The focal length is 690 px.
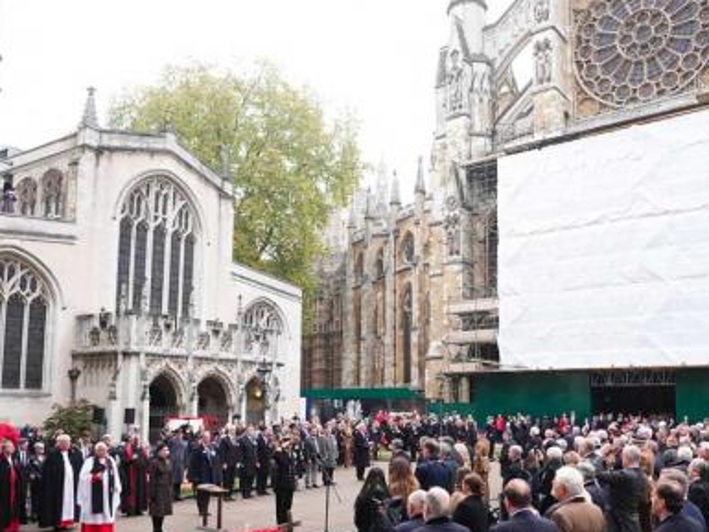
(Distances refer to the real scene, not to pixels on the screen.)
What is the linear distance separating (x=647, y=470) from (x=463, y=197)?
24.5 metres

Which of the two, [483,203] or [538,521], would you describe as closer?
[538,521]

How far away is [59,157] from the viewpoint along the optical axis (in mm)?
25413

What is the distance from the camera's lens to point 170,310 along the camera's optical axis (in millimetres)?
25703

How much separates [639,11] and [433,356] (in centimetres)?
1756

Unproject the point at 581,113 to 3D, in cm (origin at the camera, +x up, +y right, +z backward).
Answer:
(689, 1030, -3104)

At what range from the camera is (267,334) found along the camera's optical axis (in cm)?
2688

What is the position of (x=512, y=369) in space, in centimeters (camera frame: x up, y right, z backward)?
(-411, 631, -2664)

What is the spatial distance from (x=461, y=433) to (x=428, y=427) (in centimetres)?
118

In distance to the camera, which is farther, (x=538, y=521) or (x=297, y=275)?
(x=297, y=275)

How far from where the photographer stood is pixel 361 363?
1698 inches

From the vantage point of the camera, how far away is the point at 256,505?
14076 millimetres

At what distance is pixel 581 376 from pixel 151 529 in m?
18.6

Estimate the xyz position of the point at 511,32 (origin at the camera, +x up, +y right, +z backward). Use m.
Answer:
(11.47, 7.78, -34.38)

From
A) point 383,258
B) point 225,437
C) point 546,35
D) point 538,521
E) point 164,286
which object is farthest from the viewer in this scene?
point 383,258

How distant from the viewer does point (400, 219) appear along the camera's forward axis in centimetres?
4256

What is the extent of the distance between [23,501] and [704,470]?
1089 cm

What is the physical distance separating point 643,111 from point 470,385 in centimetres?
1337

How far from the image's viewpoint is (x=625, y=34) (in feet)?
99.2

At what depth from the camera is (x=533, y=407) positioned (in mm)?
26797

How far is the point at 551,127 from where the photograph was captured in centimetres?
2965

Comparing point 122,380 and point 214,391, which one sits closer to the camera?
point 122,380

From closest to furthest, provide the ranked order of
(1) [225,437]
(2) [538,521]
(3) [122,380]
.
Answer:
(2) [538,521]
(1) [225,437]
(3) [122,380]
